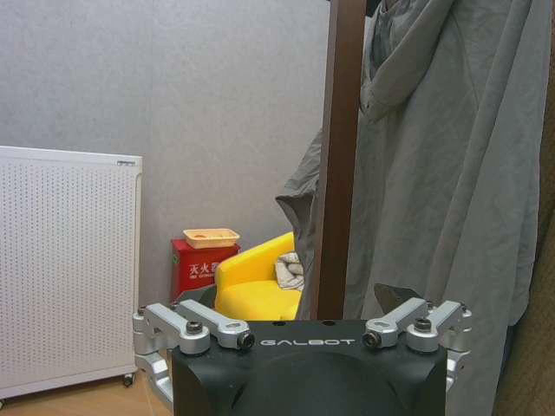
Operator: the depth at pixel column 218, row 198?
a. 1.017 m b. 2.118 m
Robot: b
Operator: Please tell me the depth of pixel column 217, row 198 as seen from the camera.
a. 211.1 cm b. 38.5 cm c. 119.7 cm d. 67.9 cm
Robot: a
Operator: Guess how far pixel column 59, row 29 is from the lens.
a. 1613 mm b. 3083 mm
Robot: a
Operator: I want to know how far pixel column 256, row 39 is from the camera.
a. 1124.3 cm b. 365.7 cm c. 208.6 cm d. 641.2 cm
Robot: c
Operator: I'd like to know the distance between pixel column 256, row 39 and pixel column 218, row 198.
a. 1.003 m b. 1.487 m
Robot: a
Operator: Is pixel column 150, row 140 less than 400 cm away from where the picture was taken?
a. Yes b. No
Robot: a
